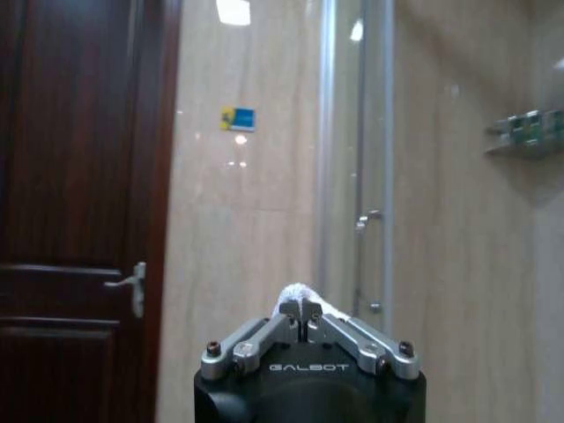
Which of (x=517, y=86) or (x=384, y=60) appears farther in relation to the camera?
(x=517, y=86)

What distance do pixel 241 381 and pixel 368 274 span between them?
47.7cm

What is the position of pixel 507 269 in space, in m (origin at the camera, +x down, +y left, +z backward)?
(0.143, -0.797, -1.010)

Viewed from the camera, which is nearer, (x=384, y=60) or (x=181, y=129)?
(x=384, y=60)

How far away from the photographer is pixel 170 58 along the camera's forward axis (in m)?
0.979

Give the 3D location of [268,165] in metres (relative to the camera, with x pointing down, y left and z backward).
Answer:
(-0.130, 0.052, -0.983)

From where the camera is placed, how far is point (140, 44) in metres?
1.075

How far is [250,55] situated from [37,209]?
2.826 ft

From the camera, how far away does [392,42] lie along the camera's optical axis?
22.95 inches

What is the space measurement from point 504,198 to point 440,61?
0.444m

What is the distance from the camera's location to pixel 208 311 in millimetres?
938

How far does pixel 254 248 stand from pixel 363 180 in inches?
18.30

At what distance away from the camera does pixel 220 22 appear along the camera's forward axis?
101.1cm

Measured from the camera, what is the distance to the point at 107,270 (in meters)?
1.016

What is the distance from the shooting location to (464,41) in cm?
106.5

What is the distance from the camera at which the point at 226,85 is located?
0.997 m

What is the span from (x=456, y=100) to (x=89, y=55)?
4.498 ft

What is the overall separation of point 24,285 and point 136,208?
0.423m

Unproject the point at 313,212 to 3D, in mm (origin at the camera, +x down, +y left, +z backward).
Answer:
(-8, -101, -977)

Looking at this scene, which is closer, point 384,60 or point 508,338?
point 384,60

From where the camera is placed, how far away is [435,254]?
1005mm
